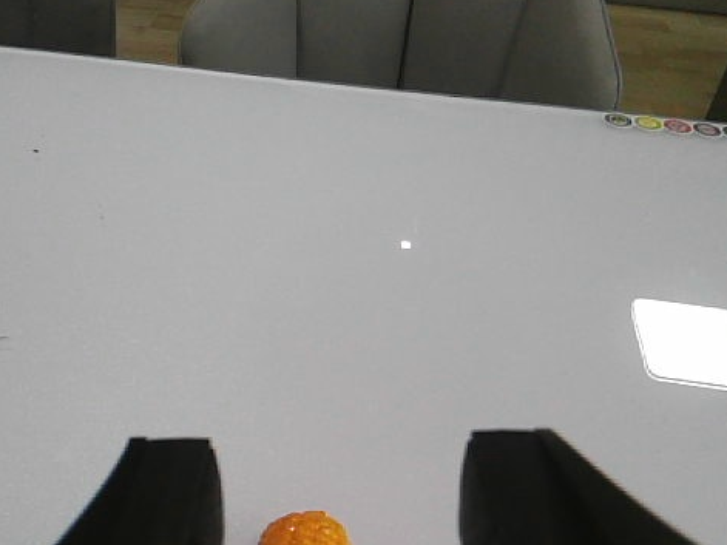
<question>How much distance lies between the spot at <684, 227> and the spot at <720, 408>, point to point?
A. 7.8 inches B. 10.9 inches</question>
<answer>A</answer>
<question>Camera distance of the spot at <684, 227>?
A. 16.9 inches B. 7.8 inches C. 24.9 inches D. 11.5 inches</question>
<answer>C</answer>
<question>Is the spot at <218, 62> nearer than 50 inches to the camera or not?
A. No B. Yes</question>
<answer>B</answer>
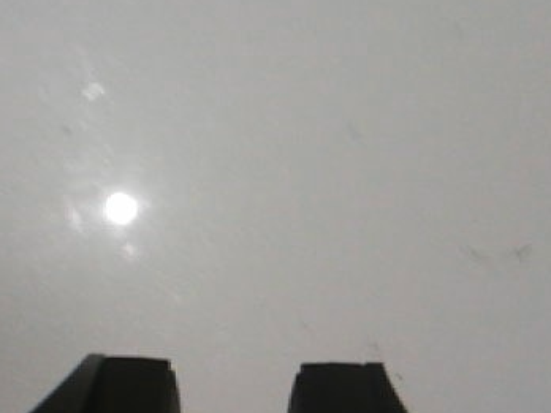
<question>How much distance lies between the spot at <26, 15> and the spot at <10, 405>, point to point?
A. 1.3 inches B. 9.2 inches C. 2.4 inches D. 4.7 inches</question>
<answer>B</answer>
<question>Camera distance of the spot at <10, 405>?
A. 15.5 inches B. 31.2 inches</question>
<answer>A</answer>
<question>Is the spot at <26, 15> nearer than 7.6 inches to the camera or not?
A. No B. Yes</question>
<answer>A</answer>
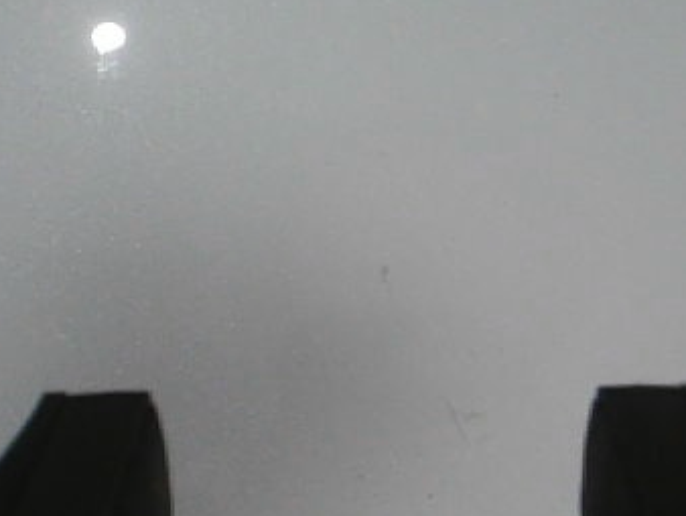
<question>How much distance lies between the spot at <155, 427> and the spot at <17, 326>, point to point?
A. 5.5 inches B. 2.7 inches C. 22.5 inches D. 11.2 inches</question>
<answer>D</answer>
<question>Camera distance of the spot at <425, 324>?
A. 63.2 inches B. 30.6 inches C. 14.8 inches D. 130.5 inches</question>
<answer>C</answer>
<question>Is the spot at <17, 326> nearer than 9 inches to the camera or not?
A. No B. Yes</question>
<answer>A</answer>
